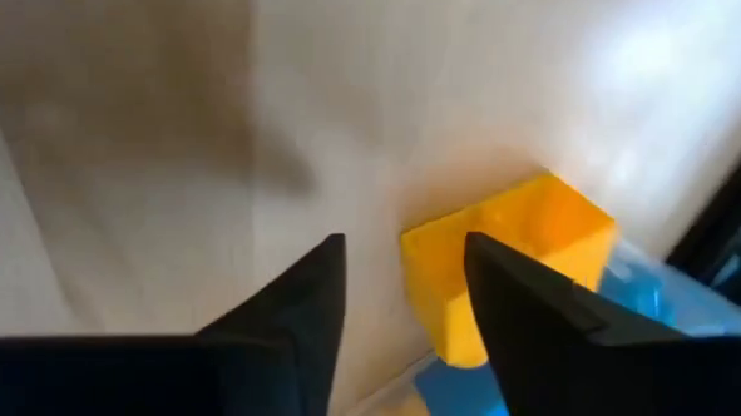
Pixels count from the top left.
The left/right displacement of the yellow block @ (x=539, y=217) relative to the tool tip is 49 mm right.
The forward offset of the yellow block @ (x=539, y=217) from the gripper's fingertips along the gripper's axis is 31 mm.
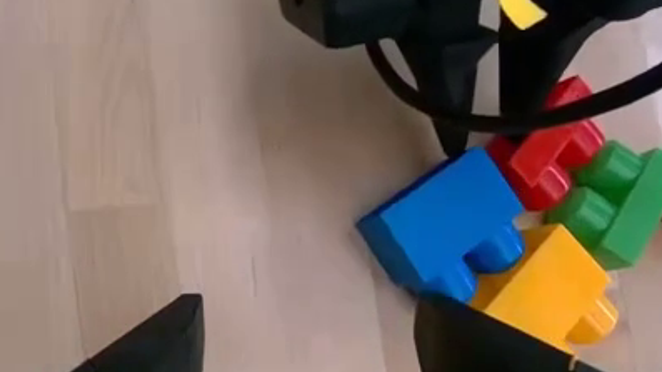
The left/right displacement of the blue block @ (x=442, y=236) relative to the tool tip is 73 mm right.
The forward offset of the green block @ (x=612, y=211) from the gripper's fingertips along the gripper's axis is 157 mm.
